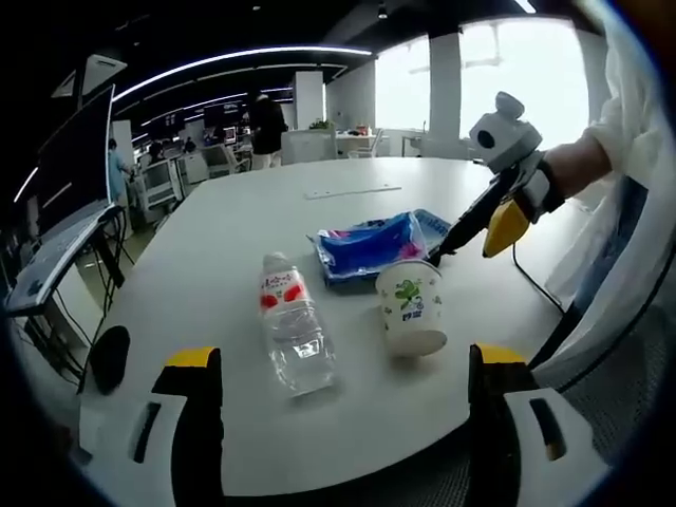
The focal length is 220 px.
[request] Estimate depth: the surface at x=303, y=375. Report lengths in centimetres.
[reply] 15.4 centimetres.
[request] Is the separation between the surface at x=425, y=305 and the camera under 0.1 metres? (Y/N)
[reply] N.
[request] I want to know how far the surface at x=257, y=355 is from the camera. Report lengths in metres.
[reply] 0.197 metres.
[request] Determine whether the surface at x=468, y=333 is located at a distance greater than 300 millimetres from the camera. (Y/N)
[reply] N.
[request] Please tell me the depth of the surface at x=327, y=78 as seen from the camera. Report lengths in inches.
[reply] 204.1 inches.
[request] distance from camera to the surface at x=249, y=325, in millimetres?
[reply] 230 millimetres.
